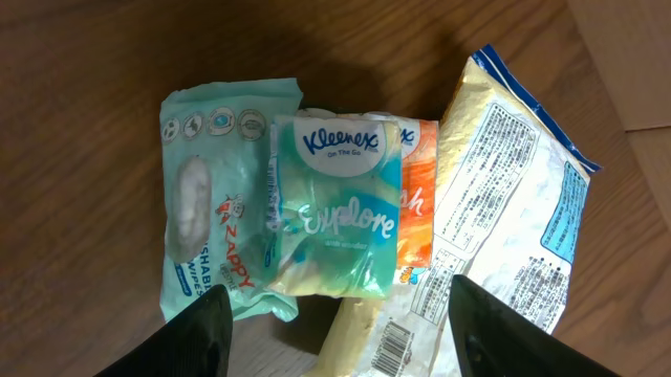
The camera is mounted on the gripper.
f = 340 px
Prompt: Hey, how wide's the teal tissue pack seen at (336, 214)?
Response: Approximately 0.052 meters

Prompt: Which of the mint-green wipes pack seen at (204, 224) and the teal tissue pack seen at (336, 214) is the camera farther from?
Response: The mint-green wipes pack

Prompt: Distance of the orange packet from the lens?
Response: Approximately 0.164 meters

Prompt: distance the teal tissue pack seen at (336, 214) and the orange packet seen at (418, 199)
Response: Approximately 0.050 meters

